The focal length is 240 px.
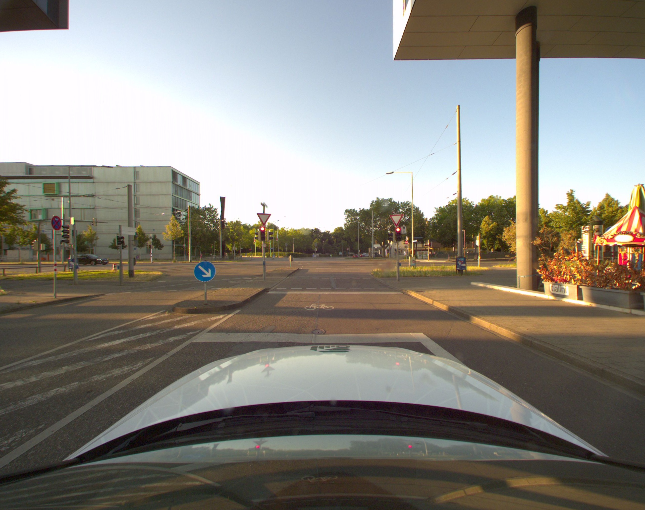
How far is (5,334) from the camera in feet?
17.0

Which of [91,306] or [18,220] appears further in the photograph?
[18,220]

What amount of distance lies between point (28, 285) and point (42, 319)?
40.3 ft

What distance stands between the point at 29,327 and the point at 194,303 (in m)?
3.47

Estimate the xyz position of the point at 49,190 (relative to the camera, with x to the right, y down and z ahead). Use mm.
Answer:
(-77758, -17371, 67540)

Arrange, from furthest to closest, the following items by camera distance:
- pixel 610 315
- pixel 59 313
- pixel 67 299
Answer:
1. pixel 67 299
2. pixel 59 313
3. pixel 610 315

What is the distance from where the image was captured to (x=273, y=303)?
7799mm

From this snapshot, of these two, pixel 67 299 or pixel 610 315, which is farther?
pixel 67 299

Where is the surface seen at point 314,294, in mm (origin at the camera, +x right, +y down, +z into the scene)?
(-480, 1593, 9500)

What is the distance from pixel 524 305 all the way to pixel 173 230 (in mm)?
41160

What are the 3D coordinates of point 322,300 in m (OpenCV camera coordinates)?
(-0.15, 1.59, 8.31)

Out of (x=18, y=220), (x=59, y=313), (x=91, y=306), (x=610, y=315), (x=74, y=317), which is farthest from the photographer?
(x=18, y=220)

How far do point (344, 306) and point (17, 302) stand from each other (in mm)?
11789

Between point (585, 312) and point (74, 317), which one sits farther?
point (74, 317)

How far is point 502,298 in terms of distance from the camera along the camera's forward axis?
24.9ft

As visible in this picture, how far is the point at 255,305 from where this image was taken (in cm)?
743

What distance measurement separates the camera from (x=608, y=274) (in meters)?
6.01

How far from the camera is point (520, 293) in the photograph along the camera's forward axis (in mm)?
8555

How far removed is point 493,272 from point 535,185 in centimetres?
1083

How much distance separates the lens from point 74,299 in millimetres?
9676

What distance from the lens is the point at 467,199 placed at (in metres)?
70.6

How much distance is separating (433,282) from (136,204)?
82860 millimetres

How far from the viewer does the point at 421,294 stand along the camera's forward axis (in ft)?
28.5
